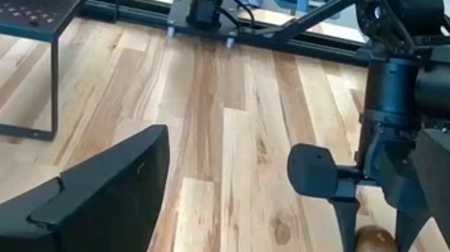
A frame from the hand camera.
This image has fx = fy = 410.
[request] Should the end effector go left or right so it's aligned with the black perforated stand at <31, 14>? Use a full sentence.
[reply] From the hand's current position, the black perforated stand at <31, 14> is to the left.
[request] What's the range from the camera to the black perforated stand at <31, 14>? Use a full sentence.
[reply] The range from the camera to the black perforated stand at <31, 14> is 40.7 cm.
